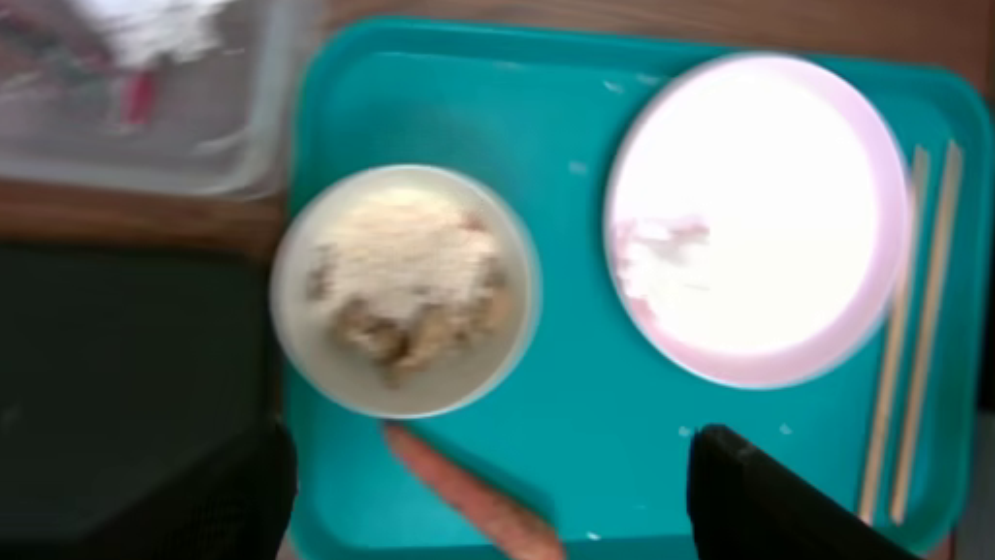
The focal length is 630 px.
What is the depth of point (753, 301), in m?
0.372
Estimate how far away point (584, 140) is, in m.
0.351
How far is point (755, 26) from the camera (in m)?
0.368
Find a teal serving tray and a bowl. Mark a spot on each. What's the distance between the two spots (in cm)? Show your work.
Teal serving tray: pixel (499, 101), depth ≈ 34.2 cm
Bowl: pixel (460, 378), depth ≈ 31.3 cm
Offset across the image ≈ 14.4 cm
Depth offset = 34.2 - 31.3 = 2.9 cm
Straight-line distance = √(offset across the image² + depth offset²) = √(14.4² + 2.9²) = 14.7 cm
